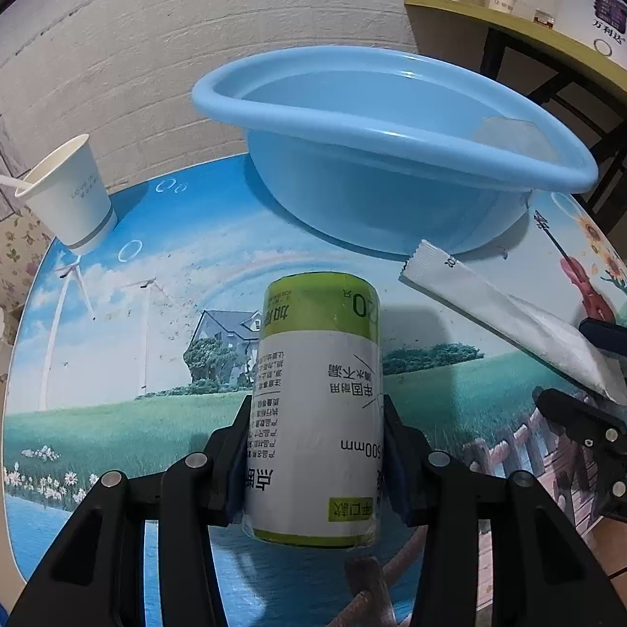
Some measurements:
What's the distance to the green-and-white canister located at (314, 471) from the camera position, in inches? Around 2.9 inches.
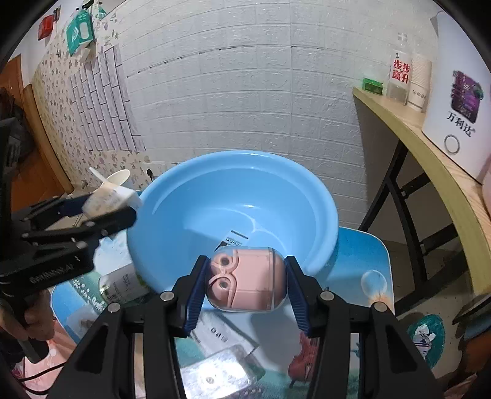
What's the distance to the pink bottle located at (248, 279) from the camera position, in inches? Around 3.7 inches.
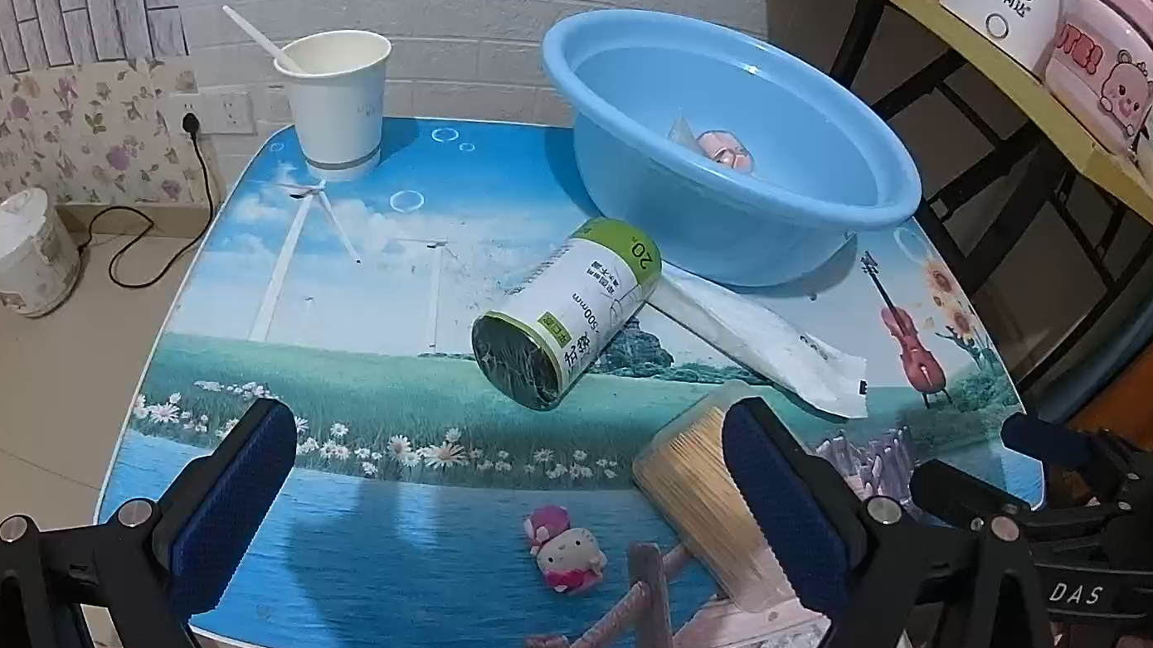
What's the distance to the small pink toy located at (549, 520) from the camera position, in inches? Around 6.7 inches.
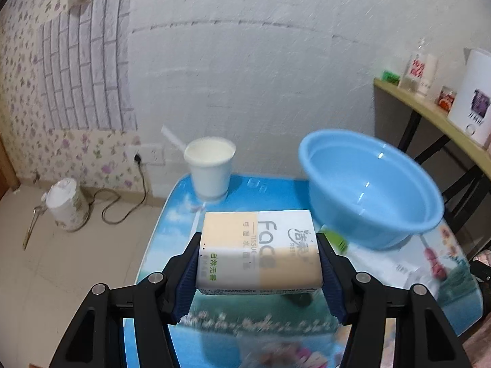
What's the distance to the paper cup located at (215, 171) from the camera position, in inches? Around 10.9 inches.
